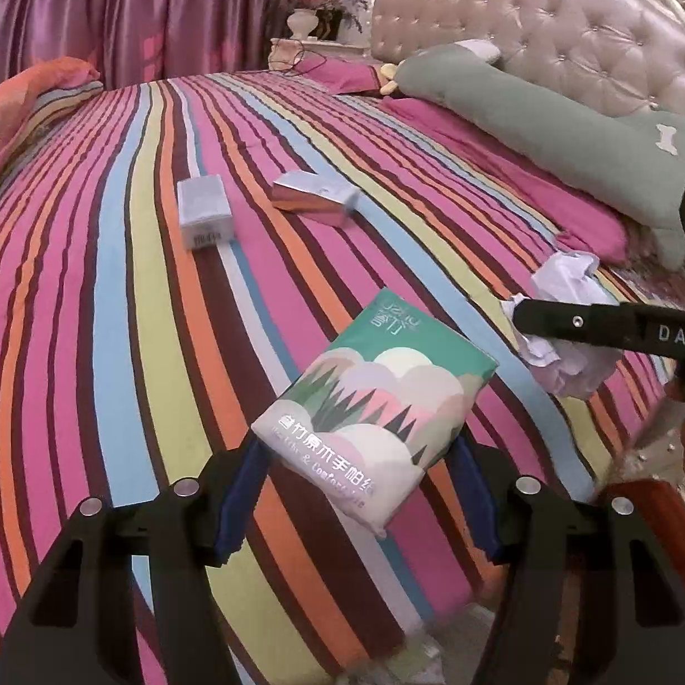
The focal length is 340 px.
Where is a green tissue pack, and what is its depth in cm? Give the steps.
Pixel: (374, 406)
Opposite edges: (317, 358), (444, 456)
Apparent size = sqrt((444 - 317)^2 + (456 - 358)^2) = 160 px
True size: about 4.7 cm
Distance = focal length * true size / apparent size = 340 * 4.7 / 160 = 10.0 cm
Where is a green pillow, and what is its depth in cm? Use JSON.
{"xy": [552, 127], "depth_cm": 42.1}
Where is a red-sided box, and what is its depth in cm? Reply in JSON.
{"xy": [315, 196], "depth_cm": 31.2}
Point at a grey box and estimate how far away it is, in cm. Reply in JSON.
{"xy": [203, 213], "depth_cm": 26.1}
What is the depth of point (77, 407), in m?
0.165
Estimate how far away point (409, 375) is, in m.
0.100
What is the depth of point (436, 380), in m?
0.099
